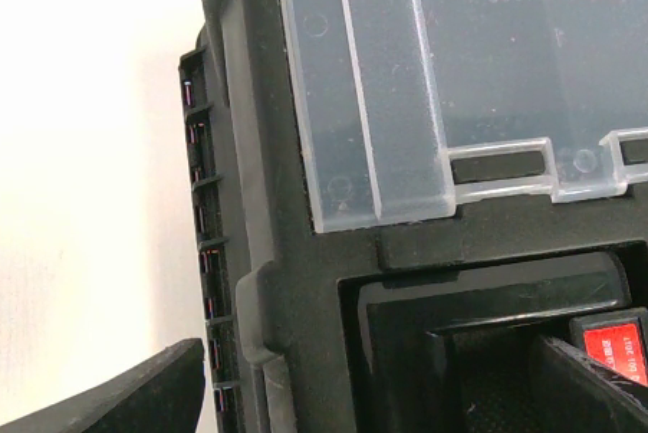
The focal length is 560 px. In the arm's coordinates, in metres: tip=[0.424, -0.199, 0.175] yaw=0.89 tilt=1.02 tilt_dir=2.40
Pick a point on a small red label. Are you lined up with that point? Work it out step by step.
Small red label: pixel (617, 347)
Where the gripper would land if lowered straight down: (367, 354)
Offset right in the image ≈ 0.054 m
Offset up in the image ≈ 0.000 m
Image right, in the arm's axes = (cos(yaw), sin(yaw)) = (cos(0.89), sin(0.89)) = (0.629, 0.777)
Image up, in the arm's axes = (-sin(yaw), cos(yaw)) = (-0.777, 0.629)
Move = offset right × image right + offset up × image up = 0.054 × (0.629, 0.777) + 0.000 × (-0.777, 0.629) = (0.034, 0.042) m
Goal = tip + move = (0.424, -0.199) + (0.034, 0.042) = (0.458, -0.157) m
Distance to move = √(0.034² + 0.042²) = 0.054 m
Lined up (within 0.02 m)? 0.054 ≥ 0.02, so no
